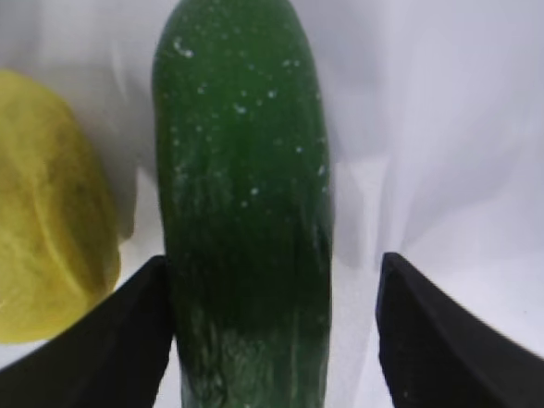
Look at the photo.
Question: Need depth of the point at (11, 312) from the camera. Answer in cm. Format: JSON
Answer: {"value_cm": 10.2}

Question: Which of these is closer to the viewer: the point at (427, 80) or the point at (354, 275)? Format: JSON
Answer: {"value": "point at (427, 80)"}

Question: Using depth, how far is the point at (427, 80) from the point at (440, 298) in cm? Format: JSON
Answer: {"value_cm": 5.6}

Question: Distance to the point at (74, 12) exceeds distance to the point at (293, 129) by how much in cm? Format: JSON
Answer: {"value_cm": 3.2}

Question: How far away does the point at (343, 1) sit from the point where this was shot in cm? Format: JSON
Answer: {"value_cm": 11.3}

